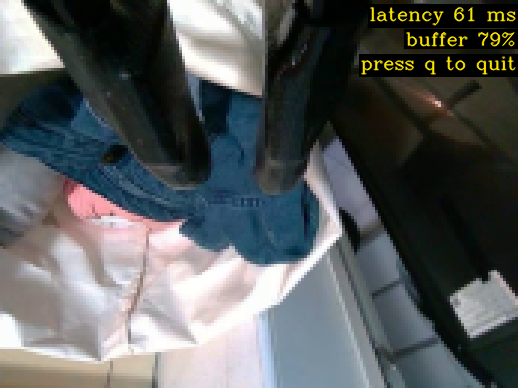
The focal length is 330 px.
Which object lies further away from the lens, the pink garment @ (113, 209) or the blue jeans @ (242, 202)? The farther one is the pink garment.
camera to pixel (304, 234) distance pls Around 25.2 centimeters.
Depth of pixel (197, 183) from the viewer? Looks like 9.6 centimeters.
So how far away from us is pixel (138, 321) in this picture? I'd estimate 35.5 centimeters.
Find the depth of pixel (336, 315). Around 39.2 centimeters.
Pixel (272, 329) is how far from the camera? The camera is 31.6 centimeters from pixel (272, 329).
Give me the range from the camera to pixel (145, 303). Maybe 36.8 centimeters.
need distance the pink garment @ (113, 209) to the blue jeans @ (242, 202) Straight line: 19.8 centimeters.
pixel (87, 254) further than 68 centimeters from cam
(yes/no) no
